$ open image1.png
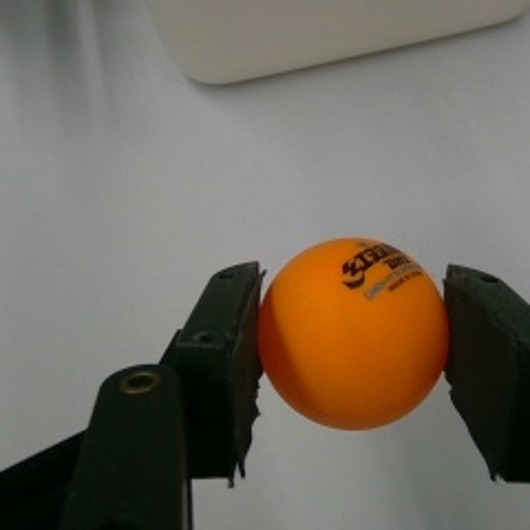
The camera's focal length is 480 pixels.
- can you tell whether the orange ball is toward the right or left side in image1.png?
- right
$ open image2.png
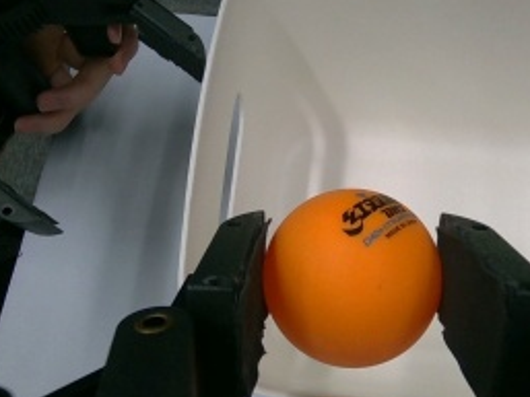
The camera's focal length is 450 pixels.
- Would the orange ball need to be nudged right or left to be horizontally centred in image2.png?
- left
